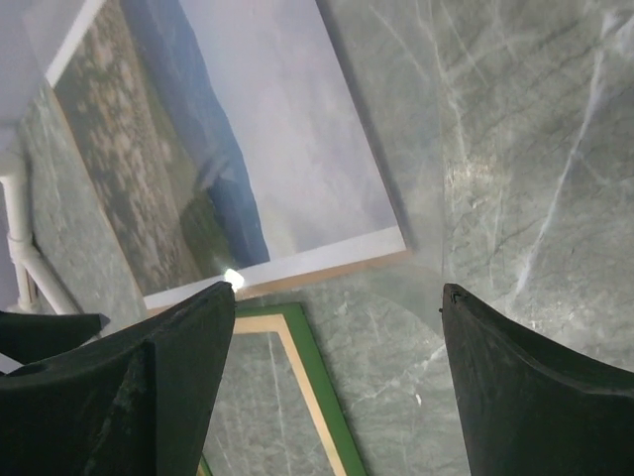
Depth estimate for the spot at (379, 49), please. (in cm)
23.9 centimetres
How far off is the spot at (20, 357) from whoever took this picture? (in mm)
385 millimetres
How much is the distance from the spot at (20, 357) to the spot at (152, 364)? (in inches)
14.7 inches
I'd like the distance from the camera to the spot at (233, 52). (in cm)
31.1 centimetres
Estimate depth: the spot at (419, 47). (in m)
0.224 metres
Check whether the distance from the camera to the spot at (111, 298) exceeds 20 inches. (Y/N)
Y
